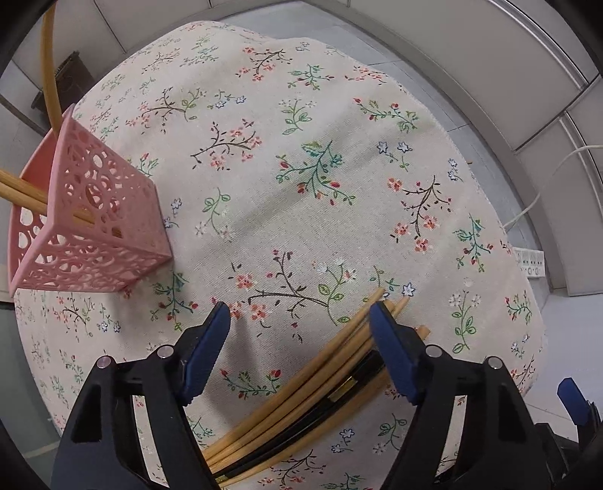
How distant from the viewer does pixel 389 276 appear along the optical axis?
0.136 metres

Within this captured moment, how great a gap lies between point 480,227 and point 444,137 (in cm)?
8.2

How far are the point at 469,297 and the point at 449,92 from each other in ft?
2.158

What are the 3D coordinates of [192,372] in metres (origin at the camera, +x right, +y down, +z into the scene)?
(-0.038, 0.044, 0.067)

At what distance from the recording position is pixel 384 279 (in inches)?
5.36

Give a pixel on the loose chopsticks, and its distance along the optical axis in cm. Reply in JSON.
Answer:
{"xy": [302, 407], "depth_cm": 11.8}

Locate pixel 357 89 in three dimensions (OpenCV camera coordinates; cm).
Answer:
(4.7, -13.1, 15.9)

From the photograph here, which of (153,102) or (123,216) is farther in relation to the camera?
(153,102)

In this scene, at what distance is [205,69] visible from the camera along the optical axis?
0.543 feet

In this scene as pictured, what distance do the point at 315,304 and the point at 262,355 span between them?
1.79 inches

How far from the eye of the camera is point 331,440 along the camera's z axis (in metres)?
0.116

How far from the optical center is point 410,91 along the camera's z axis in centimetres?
48.6

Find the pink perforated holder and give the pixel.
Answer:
(90, 226)

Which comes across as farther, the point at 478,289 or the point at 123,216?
the point at 478,289

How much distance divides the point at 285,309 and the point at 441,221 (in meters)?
0.121

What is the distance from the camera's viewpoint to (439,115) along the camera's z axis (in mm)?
468

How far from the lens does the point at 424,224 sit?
14.2 cm

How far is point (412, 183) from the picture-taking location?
0.147 meters

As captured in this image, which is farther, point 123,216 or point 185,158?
point 185,158
